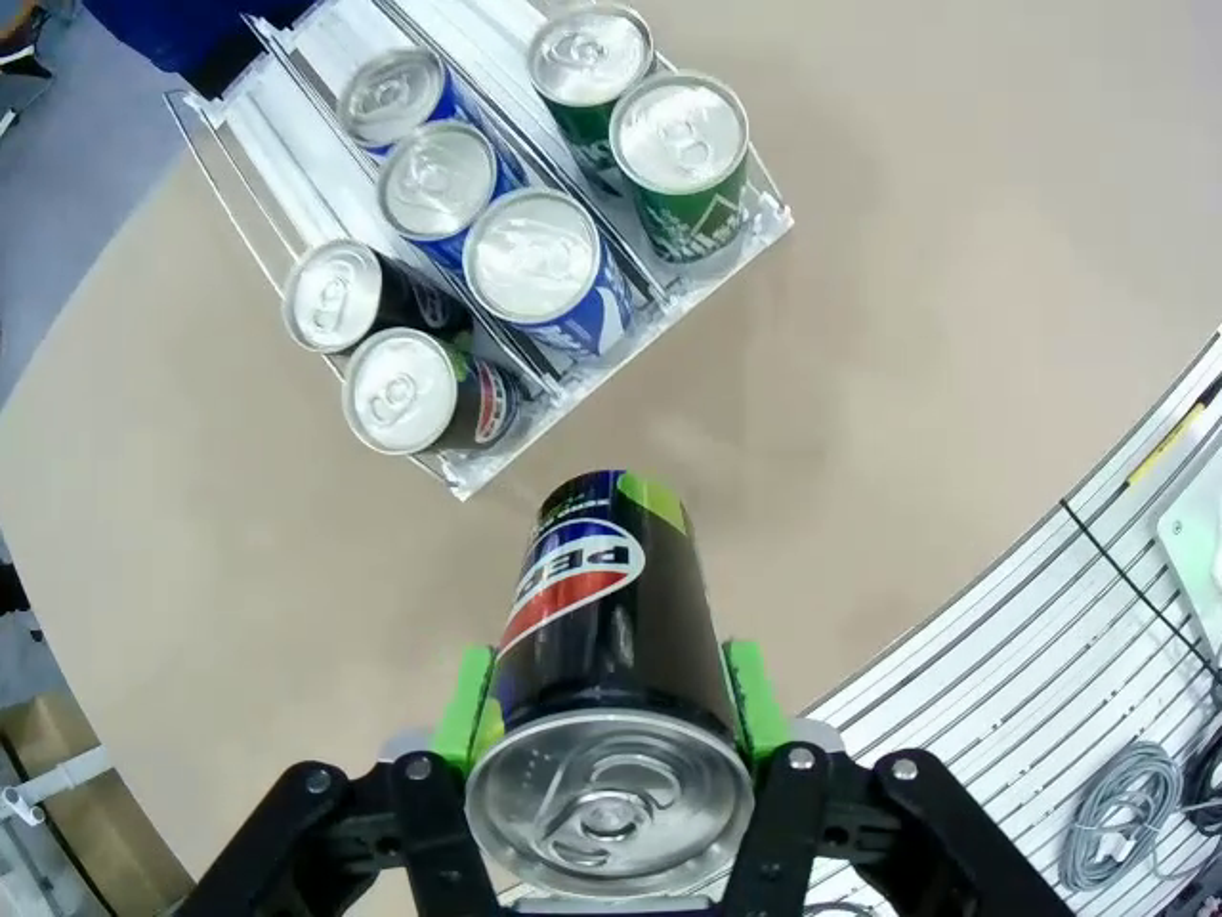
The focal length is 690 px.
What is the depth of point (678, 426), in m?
0.380
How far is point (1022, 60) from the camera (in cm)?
33.7
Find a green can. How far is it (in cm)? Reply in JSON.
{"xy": [680, 123], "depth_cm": 23.7}
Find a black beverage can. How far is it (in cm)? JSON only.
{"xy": [608, 788], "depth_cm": 10.4}
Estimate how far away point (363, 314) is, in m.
0.274
